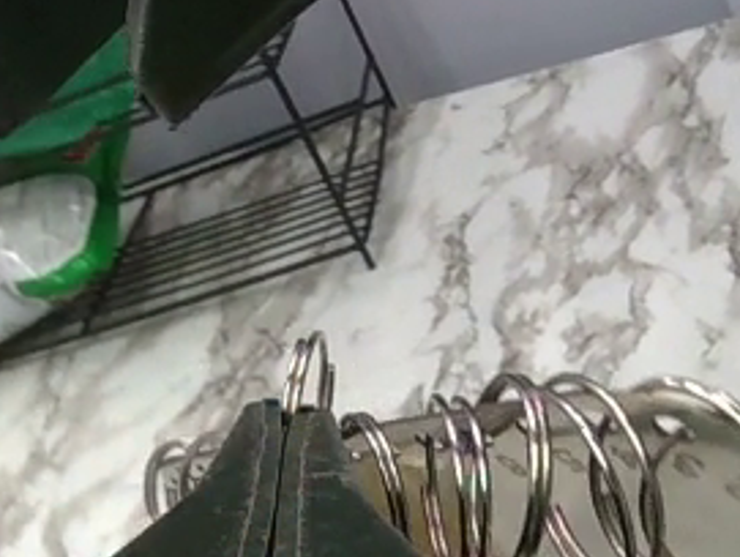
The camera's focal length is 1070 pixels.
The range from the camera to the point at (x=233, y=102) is 833 millimetres.
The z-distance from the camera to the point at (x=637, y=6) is 769 millimetres.
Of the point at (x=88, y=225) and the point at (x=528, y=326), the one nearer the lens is the point at (x=528, y=326).
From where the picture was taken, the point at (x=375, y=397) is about 564 millimetres away.
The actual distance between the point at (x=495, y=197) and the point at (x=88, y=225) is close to 257 millimetres.
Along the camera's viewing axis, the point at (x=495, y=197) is 659 millimetres out.
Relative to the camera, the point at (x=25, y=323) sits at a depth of 724 millimetres.
